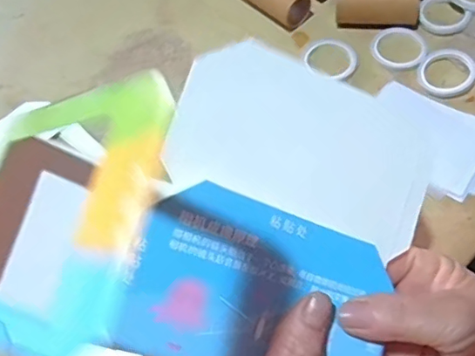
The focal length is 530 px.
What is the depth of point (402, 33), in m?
0.465
